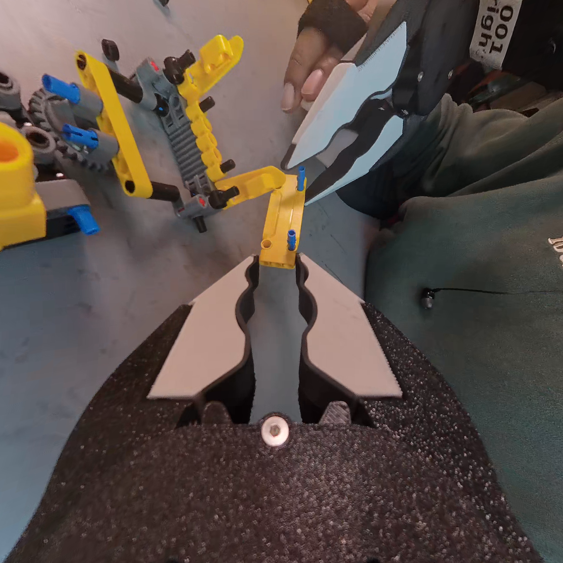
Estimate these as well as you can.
Not the pixel distance, the real one: how far is point (416, 59) from point (474, 279)?
A: 40.3 cm
B: 18.5 cm
=> B: 18.5 cm
What distance separates the geared sub-assembly near (182, 146) from the camera?
A: 28.3 cm
B: 12.9 cm
=> B: 12.9 cm
Say the depth of point (325, 217).
A: 24.3 cm
B: 15.1 cm
C: 9.4 cm
=> A: 24.3 cm
